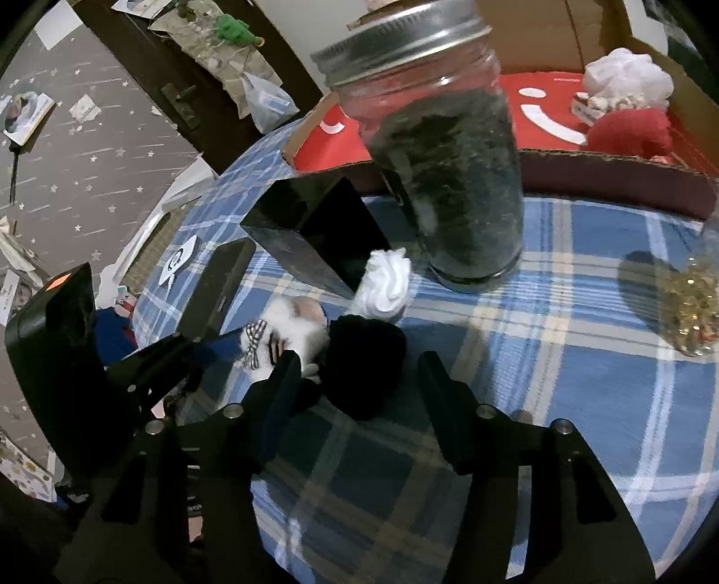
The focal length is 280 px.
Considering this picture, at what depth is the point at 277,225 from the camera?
0.442 ft

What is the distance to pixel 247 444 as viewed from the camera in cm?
6.4

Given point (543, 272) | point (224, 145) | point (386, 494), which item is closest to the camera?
point (386, 494)

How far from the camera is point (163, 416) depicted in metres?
0.197

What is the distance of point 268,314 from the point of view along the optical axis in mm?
162

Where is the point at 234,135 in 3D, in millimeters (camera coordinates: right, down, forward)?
(-560, -687, 1041)

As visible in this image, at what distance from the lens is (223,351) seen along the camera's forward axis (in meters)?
0.174

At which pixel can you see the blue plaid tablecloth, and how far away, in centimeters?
(584, 360), 8.8 centimeters

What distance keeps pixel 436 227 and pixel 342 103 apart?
5.9 cm

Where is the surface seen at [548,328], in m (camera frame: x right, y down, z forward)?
(0.089, 0.019, 0.105)

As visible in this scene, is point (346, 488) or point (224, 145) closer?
point (346, 488)

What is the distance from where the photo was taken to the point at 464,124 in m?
0.065

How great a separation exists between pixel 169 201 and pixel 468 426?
3.755 feet

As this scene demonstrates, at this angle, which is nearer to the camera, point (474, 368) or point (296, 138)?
point (474, 368)

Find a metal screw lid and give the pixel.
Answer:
(404, 46)

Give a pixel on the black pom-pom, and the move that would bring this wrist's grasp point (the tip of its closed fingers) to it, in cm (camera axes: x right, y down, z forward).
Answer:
[364, 360], offset (0.2, -0.5, -1.5)

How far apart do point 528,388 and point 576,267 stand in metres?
0.068

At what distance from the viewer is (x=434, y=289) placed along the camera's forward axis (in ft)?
0.486

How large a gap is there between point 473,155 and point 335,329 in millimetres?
92

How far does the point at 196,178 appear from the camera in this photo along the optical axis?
91.6 centimetres
